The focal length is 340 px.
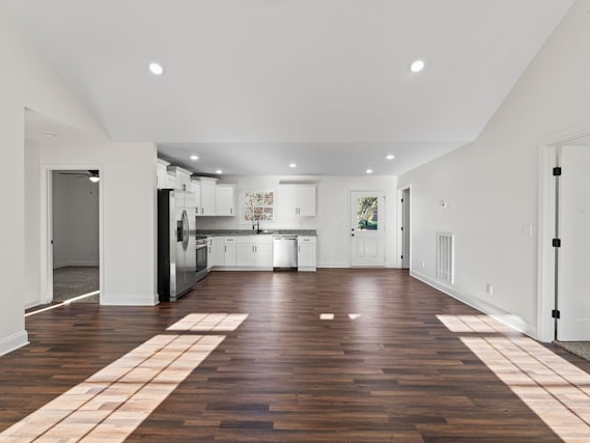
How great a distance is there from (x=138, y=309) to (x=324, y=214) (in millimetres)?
5173

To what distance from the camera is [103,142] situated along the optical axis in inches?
191

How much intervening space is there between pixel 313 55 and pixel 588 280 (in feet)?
11.7

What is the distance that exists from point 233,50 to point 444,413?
360 cm

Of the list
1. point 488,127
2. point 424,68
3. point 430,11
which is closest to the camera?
point 430,11

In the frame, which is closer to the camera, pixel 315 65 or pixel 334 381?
pixel 334 381

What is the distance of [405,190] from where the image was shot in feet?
27.8

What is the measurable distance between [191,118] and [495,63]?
3561mm

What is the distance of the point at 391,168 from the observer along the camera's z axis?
7262 millimetres

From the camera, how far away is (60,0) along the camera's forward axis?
9.95 feet

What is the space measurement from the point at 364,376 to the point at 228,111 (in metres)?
3.33

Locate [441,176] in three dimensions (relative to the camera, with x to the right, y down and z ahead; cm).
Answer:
(256, -78, 581)

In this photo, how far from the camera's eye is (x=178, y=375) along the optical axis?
8.72 feet

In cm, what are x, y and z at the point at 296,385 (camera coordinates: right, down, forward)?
(1, 122, 249)

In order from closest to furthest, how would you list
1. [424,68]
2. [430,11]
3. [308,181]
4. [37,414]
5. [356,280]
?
[37,414] → [430,11] → [424,68] → [356,280] → [308,181]

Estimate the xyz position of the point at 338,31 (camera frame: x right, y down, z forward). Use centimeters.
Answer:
(42, -181, 319)

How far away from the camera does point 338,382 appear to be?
2.52 m

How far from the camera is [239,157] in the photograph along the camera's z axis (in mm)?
5975

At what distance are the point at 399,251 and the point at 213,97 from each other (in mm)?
6335

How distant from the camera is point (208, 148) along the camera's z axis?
17.1 ft

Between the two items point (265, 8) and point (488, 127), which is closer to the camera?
point (265, 8)

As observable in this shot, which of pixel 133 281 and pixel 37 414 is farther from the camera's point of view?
pixel 133 281

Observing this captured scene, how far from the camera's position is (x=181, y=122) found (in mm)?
4458
